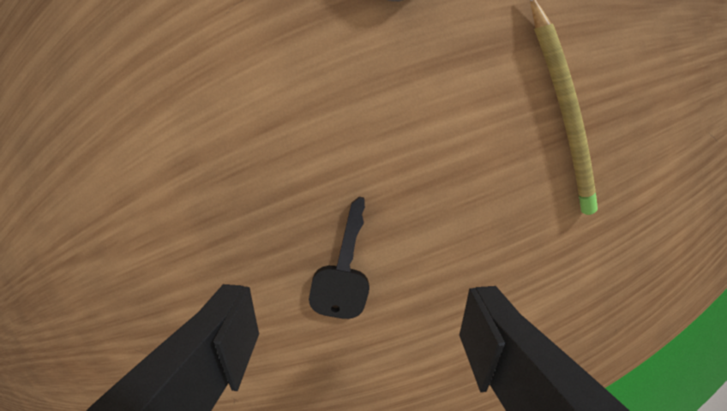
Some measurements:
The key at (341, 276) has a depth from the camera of 127 mm.
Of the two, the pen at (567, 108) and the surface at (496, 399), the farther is the surface at (496, 399).
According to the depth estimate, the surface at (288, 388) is 154 mm from the camera.
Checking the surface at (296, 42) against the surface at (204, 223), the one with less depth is the surface at (296, 42).
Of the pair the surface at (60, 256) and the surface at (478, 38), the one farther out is the surface at (60, 256).
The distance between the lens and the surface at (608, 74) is 106 mm.
